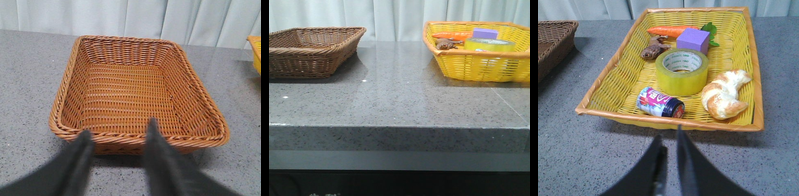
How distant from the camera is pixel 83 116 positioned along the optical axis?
1.302 feet

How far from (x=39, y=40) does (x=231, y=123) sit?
537 millimetres

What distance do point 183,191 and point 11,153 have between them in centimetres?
32.1

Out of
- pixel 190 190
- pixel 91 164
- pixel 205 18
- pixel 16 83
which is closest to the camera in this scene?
pixel 190 190

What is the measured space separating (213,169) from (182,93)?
0.145 metres

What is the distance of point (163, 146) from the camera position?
0.334ft

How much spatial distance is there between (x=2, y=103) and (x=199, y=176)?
41.9 cm

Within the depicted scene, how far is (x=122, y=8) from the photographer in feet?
2.240

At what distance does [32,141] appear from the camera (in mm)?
354

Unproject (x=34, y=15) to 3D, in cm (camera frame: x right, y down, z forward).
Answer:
(-27.9, -23.8, 67.7)

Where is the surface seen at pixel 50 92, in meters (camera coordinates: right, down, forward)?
(-0.157, -0.011, 0.461)

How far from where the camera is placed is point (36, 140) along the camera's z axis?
357 millimetres

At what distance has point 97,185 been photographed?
307 millimetres

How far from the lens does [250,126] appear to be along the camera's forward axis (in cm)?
44.7

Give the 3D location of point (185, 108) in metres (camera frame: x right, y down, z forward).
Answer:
(0.096, 0.018, 0.419)

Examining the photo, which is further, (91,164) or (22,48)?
(22,48)

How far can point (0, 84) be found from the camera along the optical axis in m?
0.461

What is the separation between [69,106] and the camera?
0.361 m

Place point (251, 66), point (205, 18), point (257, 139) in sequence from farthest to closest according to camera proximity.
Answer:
1. point (205, 18)
2. point (251, 66)
3. point (257, 139)

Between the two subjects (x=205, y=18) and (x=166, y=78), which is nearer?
(x=166, y=78)

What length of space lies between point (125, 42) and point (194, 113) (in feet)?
0.831

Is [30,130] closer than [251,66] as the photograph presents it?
Yes

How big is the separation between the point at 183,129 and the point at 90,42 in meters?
0.297
